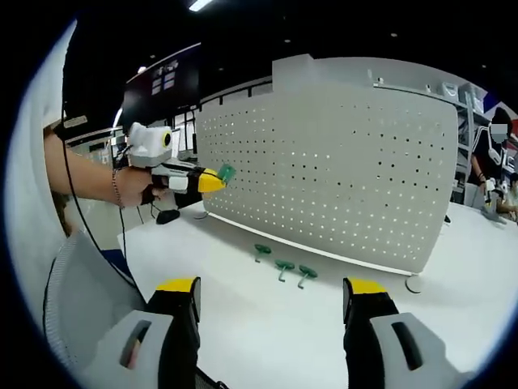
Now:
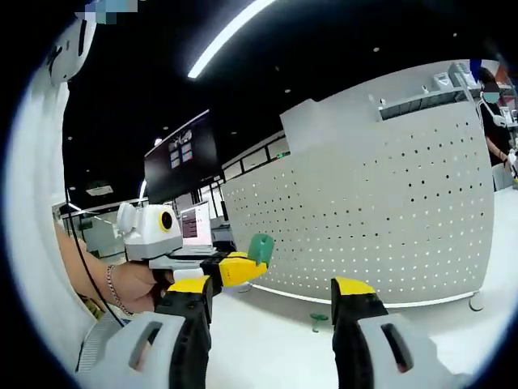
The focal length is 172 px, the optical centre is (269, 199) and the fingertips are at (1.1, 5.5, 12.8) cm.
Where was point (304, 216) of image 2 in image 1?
[274, 162]
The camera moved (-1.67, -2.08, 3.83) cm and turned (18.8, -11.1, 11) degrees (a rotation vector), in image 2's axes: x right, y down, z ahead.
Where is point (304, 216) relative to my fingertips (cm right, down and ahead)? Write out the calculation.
Match in image 1: (274, 162)
Lens distortion: small
Corrected for the turn = (274, 162) rotated by (-18.8, 11.1, -11) degrees = (306, 215)
Disparity in x = 306 - 304 = 2 px, too small to triangulate
Depth: about 37.1 cm
Right of the camera: about 7.8 cm
Down from the camera: about 3.9 cm
From the fingertips = (right, down, depth) - fingertips = (7.8, 3.9, 37.1) - (1.1, 5.5, 12.8) = (6.7, -1.6, 24.3) cm
Between the fingers? no
